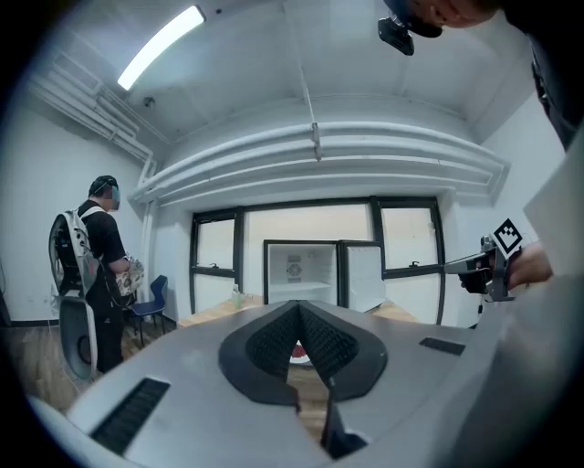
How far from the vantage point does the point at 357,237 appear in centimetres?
148.6

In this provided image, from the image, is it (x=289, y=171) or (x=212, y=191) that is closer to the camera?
(x=289, y=171)

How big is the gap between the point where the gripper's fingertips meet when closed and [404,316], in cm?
96.1

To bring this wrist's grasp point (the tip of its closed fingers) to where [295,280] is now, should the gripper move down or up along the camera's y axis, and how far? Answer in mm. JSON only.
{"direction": "down", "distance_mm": 248}

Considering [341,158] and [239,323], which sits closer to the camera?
[239,323]

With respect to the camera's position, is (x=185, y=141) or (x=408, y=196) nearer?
(x=408, y=196)

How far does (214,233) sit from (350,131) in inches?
79.88

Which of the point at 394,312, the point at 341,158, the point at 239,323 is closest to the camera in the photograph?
the point at 239,323

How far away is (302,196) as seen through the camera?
4.936ft

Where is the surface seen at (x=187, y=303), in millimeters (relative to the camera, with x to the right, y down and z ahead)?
(-1617, 1041, 1656)

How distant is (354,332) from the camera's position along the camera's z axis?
0.199 ft

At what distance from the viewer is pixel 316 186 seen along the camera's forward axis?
1.334 meters

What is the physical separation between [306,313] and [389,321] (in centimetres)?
5.8

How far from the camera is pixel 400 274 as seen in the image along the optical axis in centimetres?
129.4

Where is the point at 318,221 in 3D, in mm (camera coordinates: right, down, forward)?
(277, -149, 1598)

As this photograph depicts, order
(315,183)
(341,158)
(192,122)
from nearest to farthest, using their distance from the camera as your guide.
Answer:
(341,158), (315,183), (192,122)

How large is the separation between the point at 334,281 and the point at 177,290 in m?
2.124

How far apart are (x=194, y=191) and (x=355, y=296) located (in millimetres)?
2185

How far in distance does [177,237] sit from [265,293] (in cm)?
189.1

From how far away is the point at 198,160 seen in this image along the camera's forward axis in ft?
3.430

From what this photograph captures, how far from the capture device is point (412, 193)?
4.171 feet

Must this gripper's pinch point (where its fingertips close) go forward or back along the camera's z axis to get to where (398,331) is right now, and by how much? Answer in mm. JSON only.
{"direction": "back", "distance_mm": 56}

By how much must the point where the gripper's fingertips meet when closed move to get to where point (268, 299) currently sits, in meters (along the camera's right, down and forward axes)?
(-0.133, 0.265, 0.522)

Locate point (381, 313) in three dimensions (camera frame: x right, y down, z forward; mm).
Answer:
(574, 517, 745)

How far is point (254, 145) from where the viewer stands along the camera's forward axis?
3.131 ft

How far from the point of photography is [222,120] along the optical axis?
1634 mm

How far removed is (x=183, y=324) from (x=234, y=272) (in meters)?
1.090
